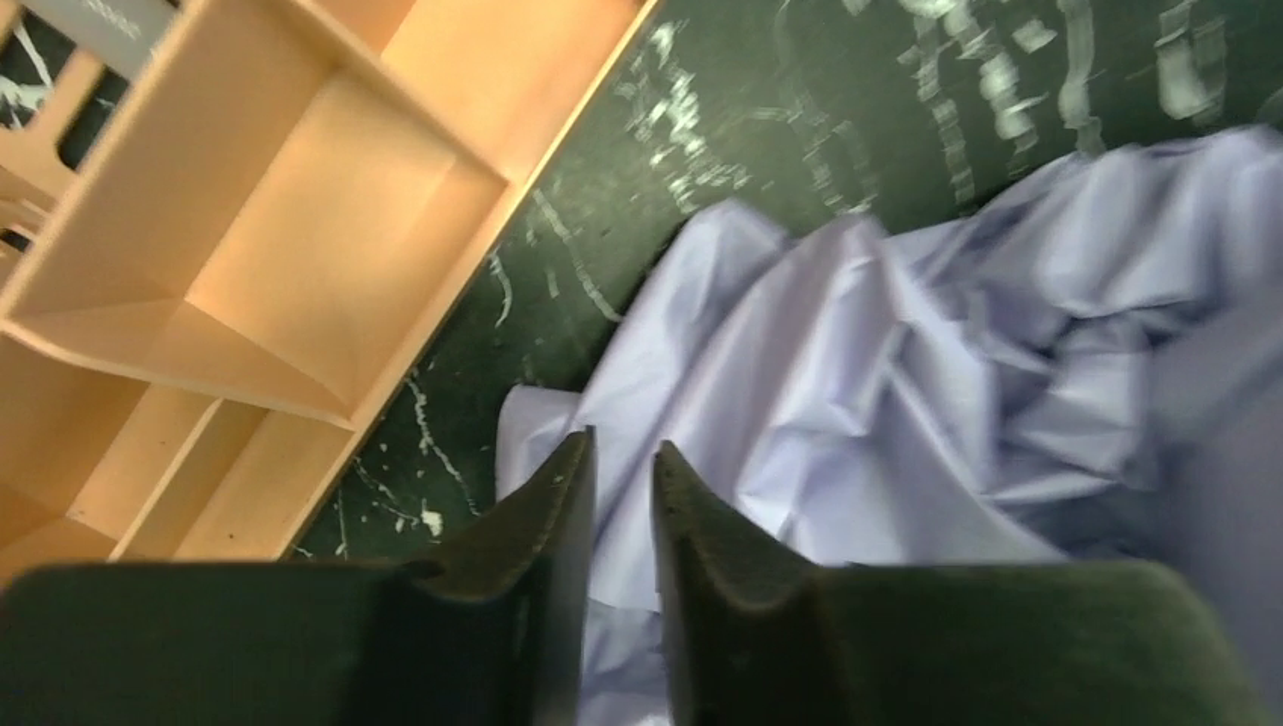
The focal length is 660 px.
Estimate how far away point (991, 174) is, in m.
0.235
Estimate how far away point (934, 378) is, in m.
0.172
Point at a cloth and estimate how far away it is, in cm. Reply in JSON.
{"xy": [978, 389], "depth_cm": 17.3}
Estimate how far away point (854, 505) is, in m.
0.217
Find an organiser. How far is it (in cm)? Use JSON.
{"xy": [332, 136], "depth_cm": 17.7}
